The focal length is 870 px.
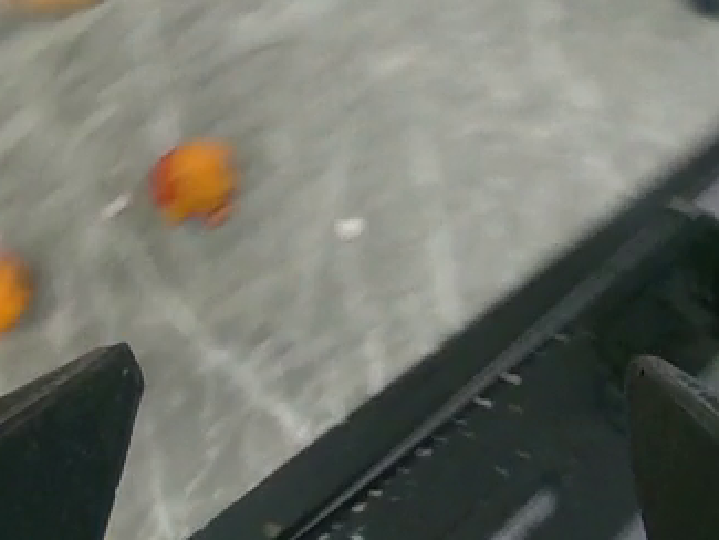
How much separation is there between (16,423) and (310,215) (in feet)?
0.985

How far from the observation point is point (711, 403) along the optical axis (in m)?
0.112

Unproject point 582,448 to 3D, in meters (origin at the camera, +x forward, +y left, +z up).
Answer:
(0.459, -0.120, -0.096)

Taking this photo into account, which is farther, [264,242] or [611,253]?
[611,253]

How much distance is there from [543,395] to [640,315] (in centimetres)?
8.0

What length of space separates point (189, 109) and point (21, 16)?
0.075 m

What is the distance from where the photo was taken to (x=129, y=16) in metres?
0.376

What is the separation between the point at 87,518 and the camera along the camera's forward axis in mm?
131

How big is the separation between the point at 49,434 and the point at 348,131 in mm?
314

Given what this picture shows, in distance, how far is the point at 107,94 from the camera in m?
0.370

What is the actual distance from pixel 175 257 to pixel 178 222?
15 millimetres

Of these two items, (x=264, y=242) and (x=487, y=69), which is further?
(x=487, y=69)

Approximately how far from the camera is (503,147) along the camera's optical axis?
1.494 feet

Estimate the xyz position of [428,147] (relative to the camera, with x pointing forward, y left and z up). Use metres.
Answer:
(0.435, -0.035, 0.062)

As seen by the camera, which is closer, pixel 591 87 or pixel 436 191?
pixel 436 191

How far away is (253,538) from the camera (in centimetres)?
38.6

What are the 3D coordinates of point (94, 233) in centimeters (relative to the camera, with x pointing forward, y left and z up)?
(36.3, 10.9, 1.5)

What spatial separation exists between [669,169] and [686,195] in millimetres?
20

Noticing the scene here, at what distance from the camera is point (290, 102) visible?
40.5 centimetres

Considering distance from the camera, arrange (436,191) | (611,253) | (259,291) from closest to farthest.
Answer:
(259,291) < (436,191) < (611,253)

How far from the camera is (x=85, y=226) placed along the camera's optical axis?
36.2cm

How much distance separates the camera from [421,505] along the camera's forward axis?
417mm

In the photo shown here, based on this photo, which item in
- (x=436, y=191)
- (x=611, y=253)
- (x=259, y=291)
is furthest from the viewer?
(x=611, y=253)
